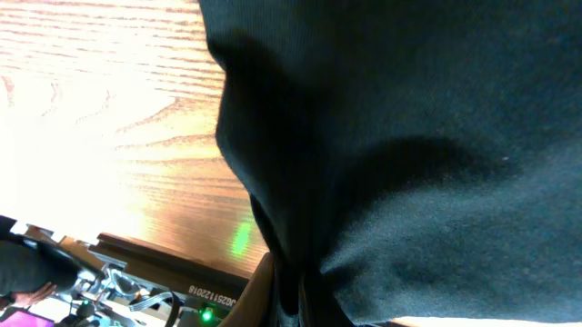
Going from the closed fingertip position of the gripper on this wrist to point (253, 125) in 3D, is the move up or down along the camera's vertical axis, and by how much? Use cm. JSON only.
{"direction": "up", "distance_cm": 4.7}

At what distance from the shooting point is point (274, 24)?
74mm

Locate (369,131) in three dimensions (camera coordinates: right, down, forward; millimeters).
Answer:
(23, -10, 88)

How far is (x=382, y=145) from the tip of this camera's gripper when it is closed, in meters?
0.049

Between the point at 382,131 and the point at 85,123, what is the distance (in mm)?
140

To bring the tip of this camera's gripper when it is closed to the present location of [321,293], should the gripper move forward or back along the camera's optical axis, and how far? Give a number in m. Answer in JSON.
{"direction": "back", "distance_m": 0.028}

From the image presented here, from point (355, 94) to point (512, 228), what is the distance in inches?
2.81

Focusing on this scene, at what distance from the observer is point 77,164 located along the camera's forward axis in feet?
0.613

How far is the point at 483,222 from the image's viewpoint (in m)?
0.099

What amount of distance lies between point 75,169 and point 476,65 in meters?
0.227

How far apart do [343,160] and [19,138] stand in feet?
0.681

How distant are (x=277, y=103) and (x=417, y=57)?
0.041 meters

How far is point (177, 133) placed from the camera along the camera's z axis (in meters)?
0.125

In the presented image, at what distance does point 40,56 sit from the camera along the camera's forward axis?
0.114m

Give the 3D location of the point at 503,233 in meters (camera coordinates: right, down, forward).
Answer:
(0.073, 0.024, 0.100)

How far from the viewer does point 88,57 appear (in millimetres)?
105

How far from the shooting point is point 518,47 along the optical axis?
61 millimetres

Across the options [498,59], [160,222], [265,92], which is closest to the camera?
[498,59]

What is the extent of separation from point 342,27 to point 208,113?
2.31 inches

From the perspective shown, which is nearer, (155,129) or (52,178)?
(155,129)

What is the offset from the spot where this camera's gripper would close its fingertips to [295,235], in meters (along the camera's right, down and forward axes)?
(0.002, -0.010, 0.001)

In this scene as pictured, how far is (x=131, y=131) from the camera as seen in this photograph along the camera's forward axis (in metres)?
0.135

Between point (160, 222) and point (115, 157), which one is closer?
point (115, 157)

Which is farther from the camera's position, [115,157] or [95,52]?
[115,157]

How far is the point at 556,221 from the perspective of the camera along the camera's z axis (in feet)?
0.302

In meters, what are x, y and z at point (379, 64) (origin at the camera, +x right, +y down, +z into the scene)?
(0.022, -0.025, 0.073)

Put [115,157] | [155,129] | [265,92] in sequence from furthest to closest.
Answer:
[115,157]
[155,129]
[265,92]
